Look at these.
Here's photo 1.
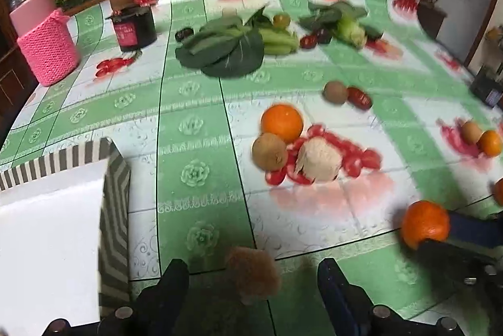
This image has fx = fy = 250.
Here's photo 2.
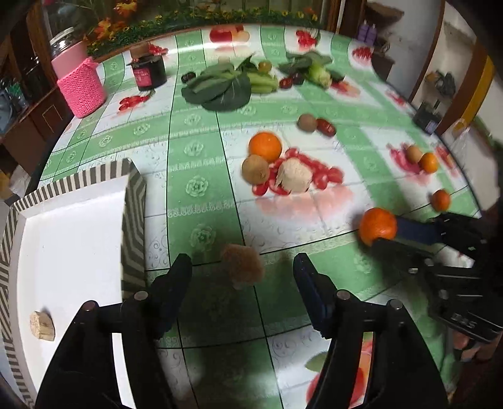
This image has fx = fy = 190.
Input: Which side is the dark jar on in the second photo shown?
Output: left
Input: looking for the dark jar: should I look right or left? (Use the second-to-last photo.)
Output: left
